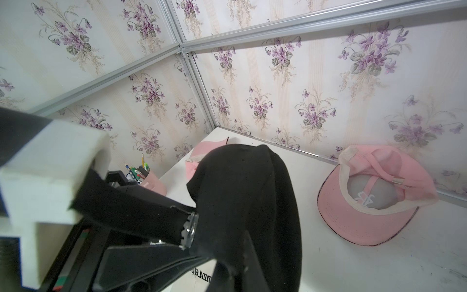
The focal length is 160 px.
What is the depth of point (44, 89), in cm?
47.0
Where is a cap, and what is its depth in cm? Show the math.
Position in the image: (378, 186)
Edges: (329, 226), (411, 157)
Span in the image = sqrt((411 - 329)**2 + (226 - 157)**2) = 107 px
Real span ~ 26.6 cm
Depth = focal length * real span / span in the image = 160 * 26.6 / 107 = 39.8 cm
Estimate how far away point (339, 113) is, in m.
0.481
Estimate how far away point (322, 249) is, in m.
0.376
